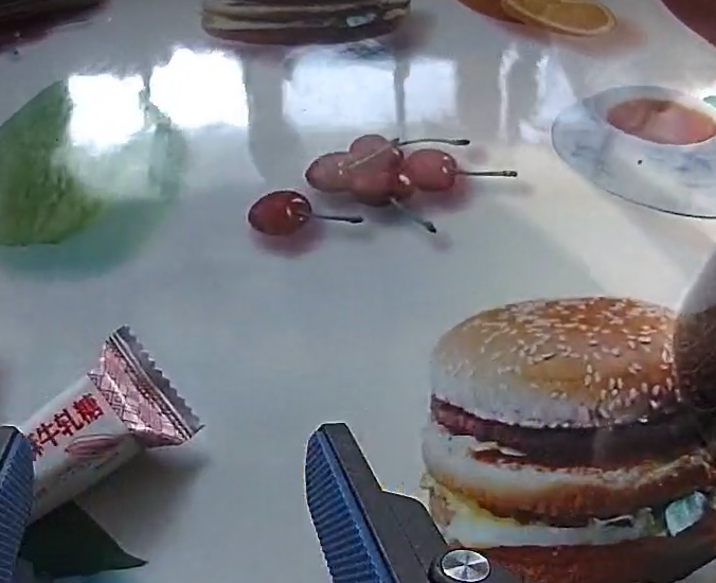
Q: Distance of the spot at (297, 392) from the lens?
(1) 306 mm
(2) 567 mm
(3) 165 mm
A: 3
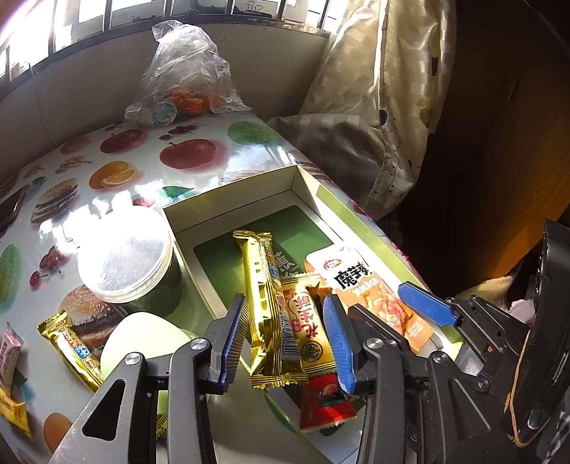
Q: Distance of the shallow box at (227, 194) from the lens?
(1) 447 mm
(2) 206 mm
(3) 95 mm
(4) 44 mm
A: 2
